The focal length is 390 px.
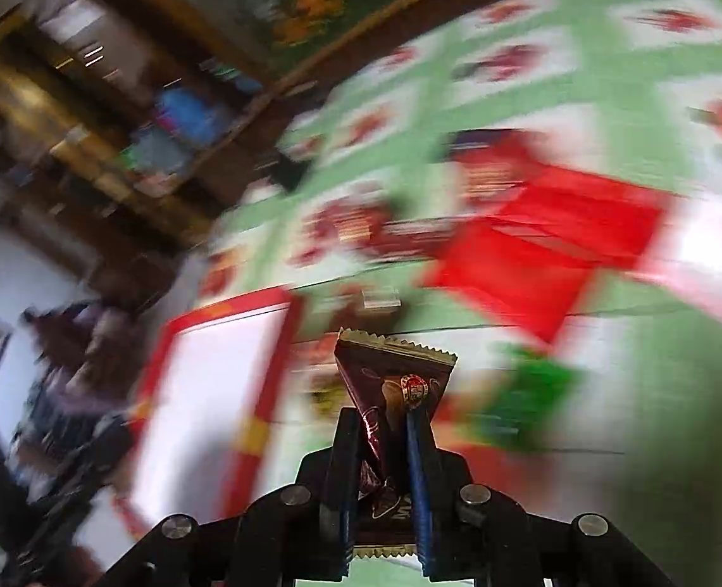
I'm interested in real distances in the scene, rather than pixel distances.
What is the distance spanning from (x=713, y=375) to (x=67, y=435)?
4798 millimetres

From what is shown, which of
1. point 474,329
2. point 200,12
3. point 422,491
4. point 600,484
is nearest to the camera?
point 422,491

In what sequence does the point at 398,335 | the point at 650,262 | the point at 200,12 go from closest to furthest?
the point at 650,262 < the point at 398,335 < the point at 200,12

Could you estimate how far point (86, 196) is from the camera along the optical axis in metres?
3.09

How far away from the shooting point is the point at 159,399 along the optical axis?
447 mm

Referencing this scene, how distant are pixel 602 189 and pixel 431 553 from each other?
20.6cm

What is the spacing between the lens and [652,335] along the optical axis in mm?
144

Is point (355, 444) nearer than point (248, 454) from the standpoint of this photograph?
Yes

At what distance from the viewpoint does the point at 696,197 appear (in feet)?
0.50

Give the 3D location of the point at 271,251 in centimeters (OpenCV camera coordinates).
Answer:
(-10.8, -5.2, 46.1)

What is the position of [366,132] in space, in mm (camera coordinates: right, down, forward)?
(5, -209, 474)

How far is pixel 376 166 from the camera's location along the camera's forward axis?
39.8 cm

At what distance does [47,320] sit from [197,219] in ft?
5.33

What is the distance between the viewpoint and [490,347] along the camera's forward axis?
0.20m

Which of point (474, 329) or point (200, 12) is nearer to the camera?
point (474, 329)

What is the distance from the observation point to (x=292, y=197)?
507mm

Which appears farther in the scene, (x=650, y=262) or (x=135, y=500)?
(x=135, y=500)

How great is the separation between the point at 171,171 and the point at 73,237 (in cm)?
223.3

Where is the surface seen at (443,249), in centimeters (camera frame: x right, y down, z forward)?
(5.3, -2.9, 24.6)

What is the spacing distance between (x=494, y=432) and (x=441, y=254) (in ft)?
0.38

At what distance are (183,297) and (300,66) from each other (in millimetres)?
2379

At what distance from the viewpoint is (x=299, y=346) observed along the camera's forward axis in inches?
12.58

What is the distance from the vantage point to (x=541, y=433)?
0.522 feet
